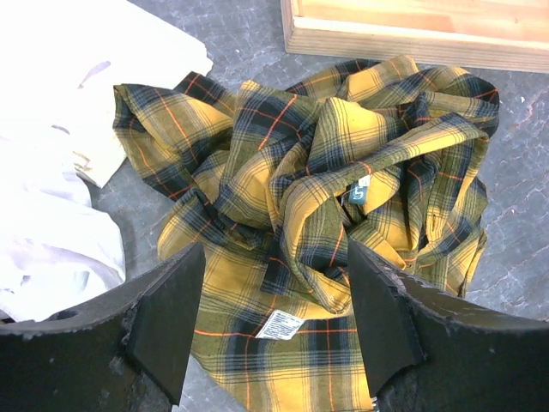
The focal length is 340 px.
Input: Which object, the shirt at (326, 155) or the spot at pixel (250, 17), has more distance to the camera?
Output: The spot at pixel (250, 17).
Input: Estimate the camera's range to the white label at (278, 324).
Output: 0.333 meters.
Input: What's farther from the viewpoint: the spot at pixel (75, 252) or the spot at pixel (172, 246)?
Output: The spot at pixel (172, 246).
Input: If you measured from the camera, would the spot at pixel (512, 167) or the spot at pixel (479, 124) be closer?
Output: The spot at pixel (479, 124).
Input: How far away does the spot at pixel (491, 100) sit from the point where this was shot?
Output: 0.328 meters.
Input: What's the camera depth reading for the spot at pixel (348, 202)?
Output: 0.317 meters.
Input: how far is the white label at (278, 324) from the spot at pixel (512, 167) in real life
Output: 0.438 meters.
